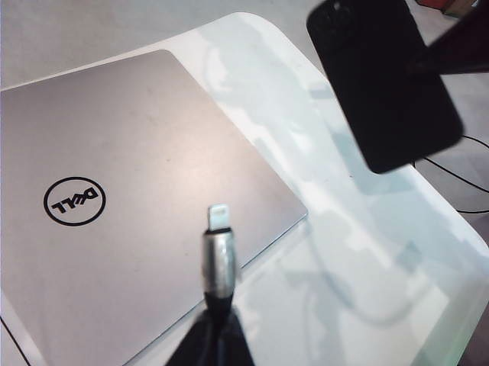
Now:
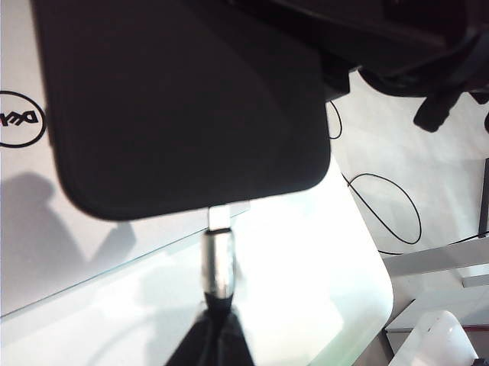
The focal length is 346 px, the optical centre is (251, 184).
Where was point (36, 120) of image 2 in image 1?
[96, 195]
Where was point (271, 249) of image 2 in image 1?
[343, 246]
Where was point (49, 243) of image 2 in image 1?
[136, 298]
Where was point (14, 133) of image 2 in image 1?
[81, 211]
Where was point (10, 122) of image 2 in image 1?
[76, 203]
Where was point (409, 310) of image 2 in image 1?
out of view
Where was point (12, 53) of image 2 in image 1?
[61, 145]
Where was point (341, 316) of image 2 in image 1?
[441, 293]
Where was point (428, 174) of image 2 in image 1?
out of view
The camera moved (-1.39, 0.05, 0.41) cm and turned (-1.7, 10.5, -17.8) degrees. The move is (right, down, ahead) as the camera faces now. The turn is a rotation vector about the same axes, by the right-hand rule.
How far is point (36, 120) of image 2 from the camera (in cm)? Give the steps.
In image 1: (96, 195)
Lens distortion: small
Without the rotation = (96, 195) rotated by (1.7, -10.5, 17.8) degrees = (19, 122)
Disparity in x = 19 − 36 = -17 px
Pixels from centre = 19 − 251 = -232 px
Depth = (focal length × move right − pixels from centre × move ahead) / disparity = (346 × (-1.39) − (-232) × 0.41) / (-17) = (-480.94 − (-95.12)) / (-17) = -385.82 / (-17) = 22.7 cm
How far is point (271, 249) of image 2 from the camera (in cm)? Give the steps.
In image 1: (343, 246)
Lens distortion: small
Without the rotation = (343, 246) rotated by (1.7, -10.5, 17.8) degrees = (257, 249)
Disparity in x = 257 − 271 = -14 px
Pixels from centre = 257 − 251 = 6 px
Depth = (focal length × move right − pixels from centre × move ahead) / disparity = (346 × (-1.39) − 6 × 0.41) / (-14) = (-480.94 − 2.46) / (-14) = -483.4 / (-14) = 34.5 cm
